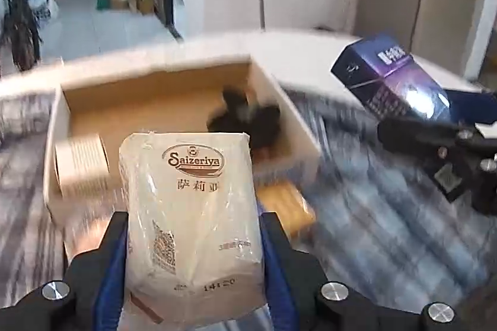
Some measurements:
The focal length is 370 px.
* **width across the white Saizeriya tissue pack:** 4.0 cm.
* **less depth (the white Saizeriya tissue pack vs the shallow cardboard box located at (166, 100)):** The white Saizeriya tissue pack.
